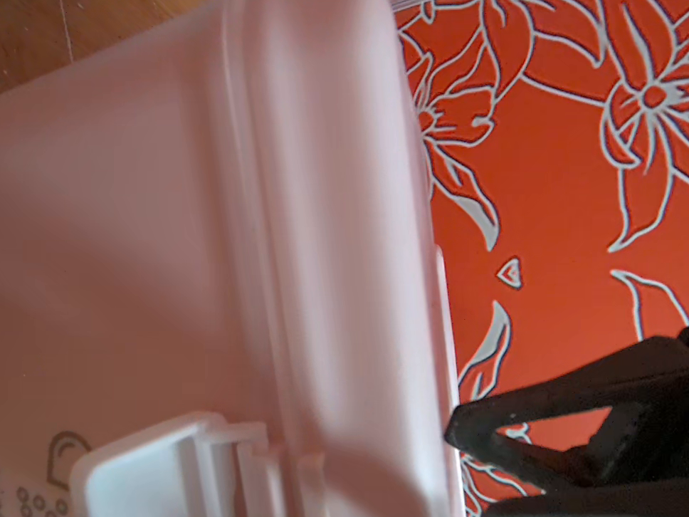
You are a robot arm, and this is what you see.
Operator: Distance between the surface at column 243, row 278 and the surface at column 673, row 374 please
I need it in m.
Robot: 0.150 m.
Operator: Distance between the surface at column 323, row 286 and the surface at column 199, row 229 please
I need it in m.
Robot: 0.028 m.
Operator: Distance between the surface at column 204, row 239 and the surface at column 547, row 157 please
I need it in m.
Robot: 0.760 m.
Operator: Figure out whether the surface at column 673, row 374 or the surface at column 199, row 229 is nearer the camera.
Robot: The surface at column 199, row 229.
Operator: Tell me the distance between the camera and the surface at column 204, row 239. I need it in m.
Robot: 0.097 m.
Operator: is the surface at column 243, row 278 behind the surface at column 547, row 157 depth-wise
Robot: No.
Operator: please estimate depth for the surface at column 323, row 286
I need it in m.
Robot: 0.094 m.
